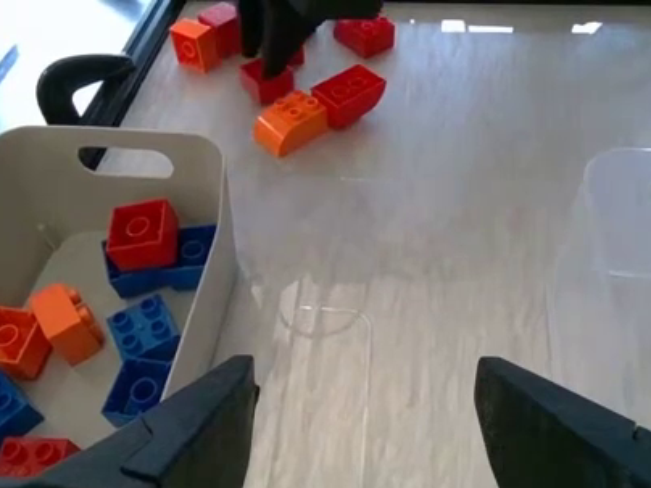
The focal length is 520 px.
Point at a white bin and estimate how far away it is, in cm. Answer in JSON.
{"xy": [15, 231], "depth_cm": 30.4}
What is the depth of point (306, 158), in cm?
37.7
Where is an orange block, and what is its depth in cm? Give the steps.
Pixel: (65, 316)
Opposite edges: (48, 287), (86, 358)
Size in the image = √((86 − 48)² + (358 − 287)²) = 81 px
Real size ≈ 4.3 cm
Depth = focal length × real size / size in the image = 520 × 4.3 / 81 = 27.6 cm
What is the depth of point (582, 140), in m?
0.370
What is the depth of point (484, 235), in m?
0.327
